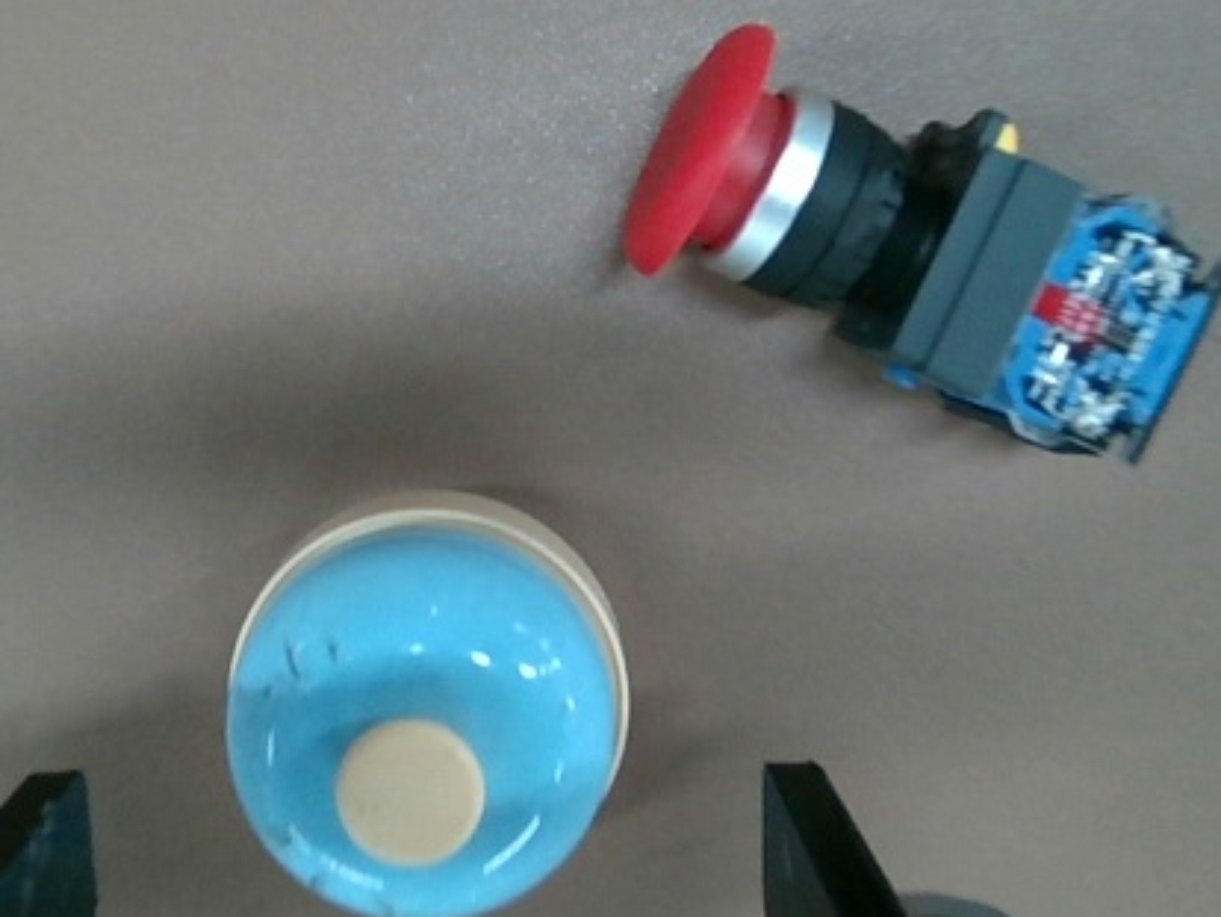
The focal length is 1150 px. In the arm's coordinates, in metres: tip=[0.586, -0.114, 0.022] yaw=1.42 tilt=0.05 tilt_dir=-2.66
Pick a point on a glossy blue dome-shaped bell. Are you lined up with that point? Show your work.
Glossy blue dome-shaped bell: pixel (432, 741)
Going straight down, the gripper lands at: (426, 788)
Gap right in the picture ≈ 0.002 m
Gap up in the picture ≈ 0.011 m
Picture right, in the arm's axes = (cos(yaw), sin(yaw)) = (cos(1.42), sin(1.42)) = (0.150, 0.989)
Picture up, in the arm's axes = (-sin(yaw), cos(yaw)) = (-0.989, 0.150)
Move = gap right × picture right + gap up × picture up = 0.002 × (0.150, 0.989) + 0.011 × (-0.989, 0.150) = (-0.011, 0.004) m
Goal = tip + move = (0.586, -0.114) + (-0.011, 0.004) = (0.575, -0.110) m
Length of the move = √((-0.011)² + 0.004²) = 0.012 m
Lined up (within 0.02 m)? 0.012 < 0.02, so yes
